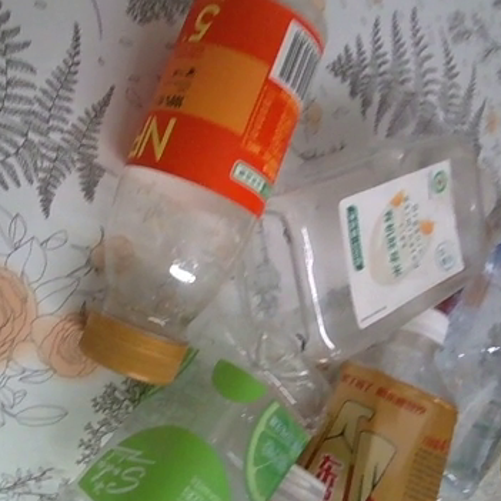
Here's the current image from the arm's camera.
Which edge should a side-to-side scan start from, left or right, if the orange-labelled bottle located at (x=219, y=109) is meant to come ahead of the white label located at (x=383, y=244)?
left

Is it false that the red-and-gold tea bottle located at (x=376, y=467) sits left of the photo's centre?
yes

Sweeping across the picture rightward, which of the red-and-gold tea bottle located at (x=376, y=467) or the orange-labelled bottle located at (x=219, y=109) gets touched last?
the red-and-gold tea bottle

